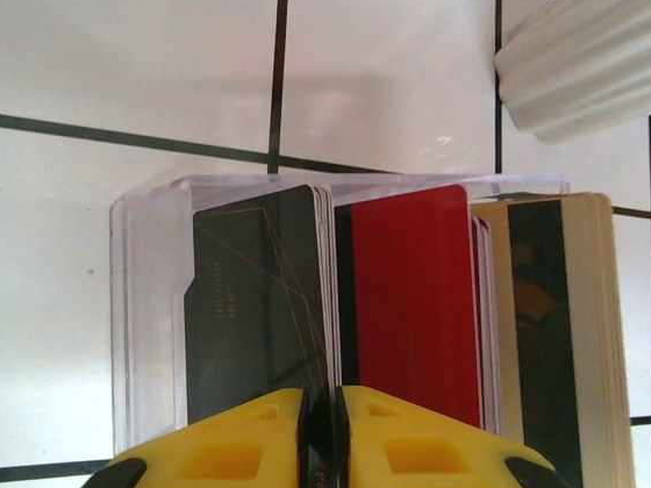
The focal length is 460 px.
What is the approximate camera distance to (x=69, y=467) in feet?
0.429

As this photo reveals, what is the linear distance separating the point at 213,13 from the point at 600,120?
152mm

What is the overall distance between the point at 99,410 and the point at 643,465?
0.240 meters

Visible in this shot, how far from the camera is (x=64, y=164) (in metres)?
0.136

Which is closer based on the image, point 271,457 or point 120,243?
point 271,457

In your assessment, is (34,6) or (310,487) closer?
(310,487)

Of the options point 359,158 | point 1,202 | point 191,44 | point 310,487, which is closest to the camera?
point 310,487

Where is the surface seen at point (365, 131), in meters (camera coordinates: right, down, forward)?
(0.015, -0.043, 0.176)

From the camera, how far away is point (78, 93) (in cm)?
13.8

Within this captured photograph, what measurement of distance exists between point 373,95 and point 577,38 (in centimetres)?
7.5

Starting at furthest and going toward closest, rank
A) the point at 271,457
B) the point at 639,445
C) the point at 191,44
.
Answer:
the point at 639,445 > the point at 191,44 > the point at 271,457

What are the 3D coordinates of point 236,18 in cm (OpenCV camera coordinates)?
(-3.1, -7.9, 15.9)

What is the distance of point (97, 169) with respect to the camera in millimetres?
139

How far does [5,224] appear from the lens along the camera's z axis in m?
0.129

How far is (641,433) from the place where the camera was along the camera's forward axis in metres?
0.221

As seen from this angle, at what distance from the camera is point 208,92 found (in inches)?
6.06

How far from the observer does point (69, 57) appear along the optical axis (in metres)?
0.138

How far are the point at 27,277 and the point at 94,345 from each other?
0.028m

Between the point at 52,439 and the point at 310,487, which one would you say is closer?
the point at 310,487

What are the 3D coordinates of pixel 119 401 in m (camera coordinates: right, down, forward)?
(-0.063, 0.048, 0.137)

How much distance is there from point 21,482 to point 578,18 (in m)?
0.234

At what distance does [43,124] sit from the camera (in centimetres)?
13.4

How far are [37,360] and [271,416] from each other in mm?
91
